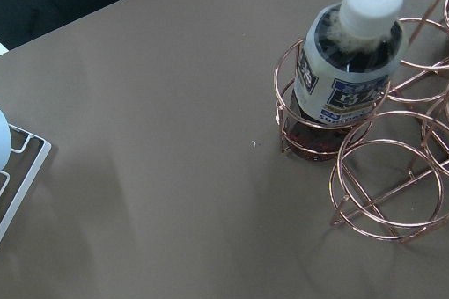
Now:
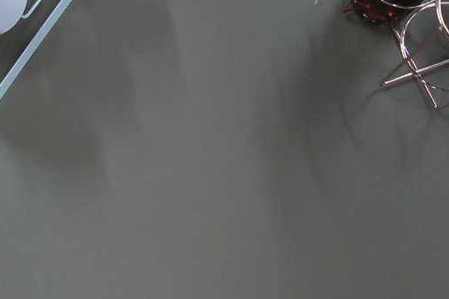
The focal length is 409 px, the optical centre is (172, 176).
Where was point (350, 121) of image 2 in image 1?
[308, 267]
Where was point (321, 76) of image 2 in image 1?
[270, 222]
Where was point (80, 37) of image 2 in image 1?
[42, 214]
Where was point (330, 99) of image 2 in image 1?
[283, 245]
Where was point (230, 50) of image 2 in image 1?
[177, 207]
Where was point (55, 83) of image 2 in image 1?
[23, 263]
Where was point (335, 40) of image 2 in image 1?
[280, 181]
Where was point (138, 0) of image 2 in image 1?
[90, 170]
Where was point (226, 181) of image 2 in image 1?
out of view
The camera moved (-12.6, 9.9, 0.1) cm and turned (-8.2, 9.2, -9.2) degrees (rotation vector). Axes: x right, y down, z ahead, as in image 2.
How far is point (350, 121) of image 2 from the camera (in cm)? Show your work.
Match in image 1: (308, 267)
Lens distortion: small
With the camera's turn undone = (308, 267) rotated by (8.2, -9.2, 9.2) degrees = (225, 219)
Shift in x = 225 − 350 = -125 px
Pixels from centre = 225 − 172 = 53 px
Depth = (focal length × move right − pixels from centre × move ahead) ÷ shift = (409 × (-12.6) − 53 × 0.1) ÷ (-125) = (-5153.4 − 5.3) ÷ (-125) = -5158.7 ÷ (-125) = 41.3 cm
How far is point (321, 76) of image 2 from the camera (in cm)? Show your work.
Match in image 1: (270, 222)
Lens distortion: small
With the camera's turn undone = (270, 222) rotated by (8.2, -9.2, 9.2) degrees = (199, 172)
Shift in x = 199 − 321 = -122 px
Pixels from centre = 199 − 172 = 27 px
Depth = (focal length × move right − pixels from centre × move ahead) ÷ shift = (409 × (-12.6) − 27 × 0.1) ÷ (-122) = (-5153.4 − 2.7) ÷ (-122) = -5156.1 ÷ (-122) = 42.3 cm
